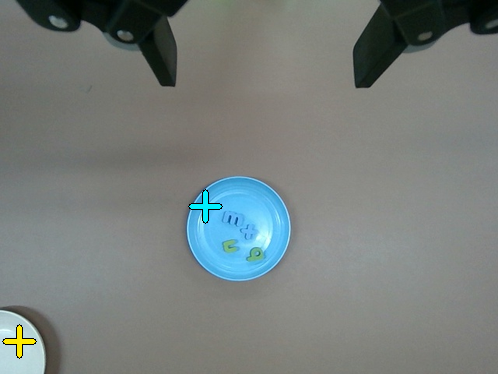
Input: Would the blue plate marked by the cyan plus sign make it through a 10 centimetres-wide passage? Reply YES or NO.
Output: NO
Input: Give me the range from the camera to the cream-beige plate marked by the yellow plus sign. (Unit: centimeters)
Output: 55.1 centimetres
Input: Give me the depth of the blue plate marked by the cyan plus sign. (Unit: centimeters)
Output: 59.9 centimetres
